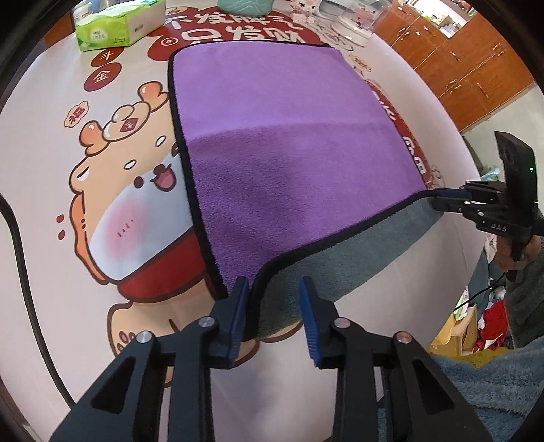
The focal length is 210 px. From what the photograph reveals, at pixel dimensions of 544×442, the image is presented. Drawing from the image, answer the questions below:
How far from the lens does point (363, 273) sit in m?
0.153

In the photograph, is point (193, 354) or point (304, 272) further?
point (304, 272)

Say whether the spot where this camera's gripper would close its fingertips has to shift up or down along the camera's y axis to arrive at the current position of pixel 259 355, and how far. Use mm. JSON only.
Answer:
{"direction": "down", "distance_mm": 56}

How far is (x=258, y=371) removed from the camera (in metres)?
0.129

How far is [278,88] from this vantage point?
0.190 metres

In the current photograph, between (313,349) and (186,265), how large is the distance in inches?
3.89

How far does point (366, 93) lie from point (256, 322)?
331 millimetres

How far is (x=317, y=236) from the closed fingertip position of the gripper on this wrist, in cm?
5.6

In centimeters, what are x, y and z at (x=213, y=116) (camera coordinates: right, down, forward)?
(-5.0, -10.0, 16.0)

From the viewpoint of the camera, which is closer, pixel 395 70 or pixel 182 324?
pixel 182 324

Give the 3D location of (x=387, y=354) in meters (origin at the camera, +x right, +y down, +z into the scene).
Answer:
(0.044, 0.047, 0.060)

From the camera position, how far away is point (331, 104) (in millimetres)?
208

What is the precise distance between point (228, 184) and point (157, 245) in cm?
6.8

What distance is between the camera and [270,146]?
0.552ft

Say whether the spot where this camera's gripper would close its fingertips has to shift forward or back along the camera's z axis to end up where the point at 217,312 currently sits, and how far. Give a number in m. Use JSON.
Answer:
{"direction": "back", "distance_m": 0.046}

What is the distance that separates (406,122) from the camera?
271mm

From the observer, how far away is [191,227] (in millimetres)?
140

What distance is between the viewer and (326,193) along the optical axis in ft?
0.567

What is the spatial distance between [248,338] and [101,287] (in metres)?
0.111

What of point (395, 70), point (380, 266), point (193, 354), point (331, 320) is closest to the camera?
point (193, 354)

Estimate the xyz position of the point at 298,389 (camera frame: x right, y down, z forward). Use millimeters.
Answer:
(22, 129, 132)

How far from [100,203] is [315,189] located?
0.177m

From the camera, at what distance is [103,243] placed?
117 mm

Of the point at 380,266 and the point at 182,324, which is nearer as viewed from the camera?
the point at 182,324

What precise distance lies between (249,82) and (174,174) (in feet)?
0.427

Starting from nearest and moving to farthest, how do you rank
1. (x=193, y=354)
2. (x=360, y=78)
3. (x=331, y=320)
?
(x=193, y=354) → (x=331, y=320) → (x=360, y=78)

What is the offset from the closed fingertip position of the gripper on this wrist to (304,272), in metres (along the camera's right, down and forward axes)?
(0.023, -0.007, 0.006)
